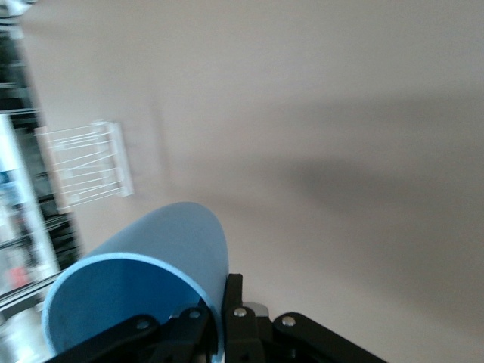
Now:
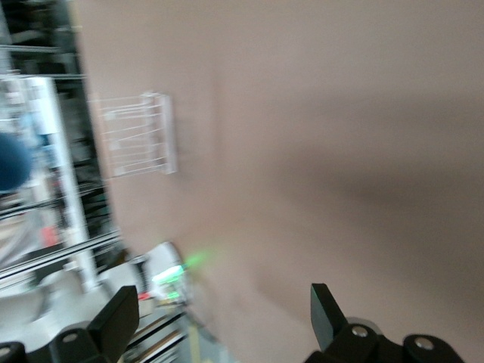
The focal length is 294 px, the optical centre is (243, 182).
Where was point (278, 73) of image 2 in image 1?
[203, 95]
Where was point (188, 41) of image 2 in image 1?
[127, 71]
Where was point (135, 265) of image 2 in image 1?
hidden
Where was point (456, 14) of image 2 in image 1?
[319, 40]
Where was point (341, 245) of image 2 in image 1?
[274, 241]
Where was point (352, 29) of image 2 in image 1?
[251, 55]
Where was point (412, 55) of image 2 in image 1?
[296, 73]
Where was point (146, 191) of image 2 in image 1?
[108, 216]
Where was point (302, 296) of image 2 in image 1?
[253, 294]
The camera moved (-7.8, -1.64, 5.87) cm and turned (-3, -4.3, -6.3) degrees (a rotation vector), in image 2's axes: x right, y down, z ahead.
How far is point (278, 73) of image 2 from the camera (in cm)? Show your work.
In image 1: (203, 95)
Lens distortion: small
Corrected for the turn = (203, 95) rotated by (3, 4.3, 6.3) degrees = (235, 76)
Parallax in x = 235 − 278 = -43 px
Pixels from centre = 235 − 243 = -8 px
Depth = (focal length × move right − pixels from centre × move ahead) ÷ parallax = (294 × (-7.8) − (-8) × 5.87) ÷ (-43) = (-2293.2 − (-46.96)) ÷ (-43) = -2246.24 ÷ (-43) = 52.2 cm
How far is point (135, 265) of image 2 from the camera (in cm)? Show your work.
In image 1: hidden, so can't triangulate
Depth by eye ≈ 97.6 cm
